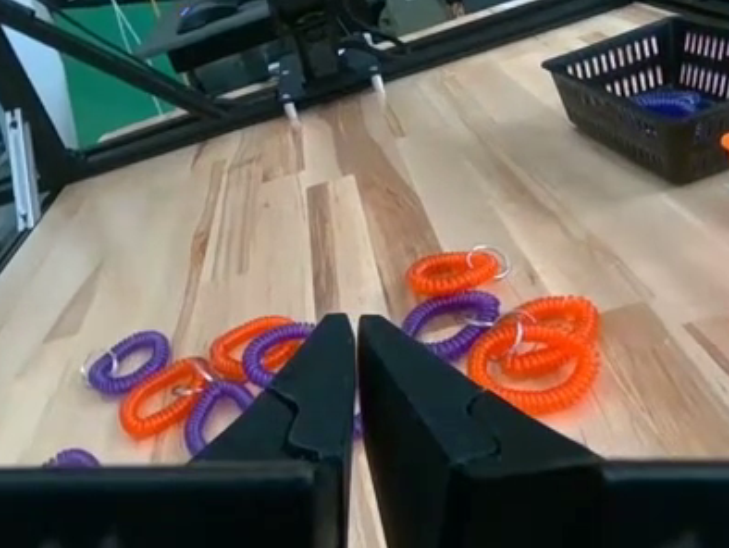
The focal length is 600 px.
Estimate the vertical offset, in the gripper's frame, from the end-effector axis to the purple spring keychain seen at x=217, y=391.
14.1 centimetres down
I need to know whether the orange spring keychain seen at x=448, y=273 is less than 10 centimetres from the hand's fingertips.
Nope
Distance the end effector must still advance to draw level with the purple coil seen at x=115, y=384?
21.5 centimetres
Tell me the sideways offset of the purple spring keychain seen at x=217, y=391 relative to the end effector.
5.7 centimetres left
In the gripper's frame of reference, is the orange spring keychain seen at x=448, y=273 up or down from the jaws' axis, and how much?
9.3 centimetres down
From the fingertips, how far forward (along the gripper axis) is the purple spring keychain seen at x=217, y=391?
18.3 centimetres
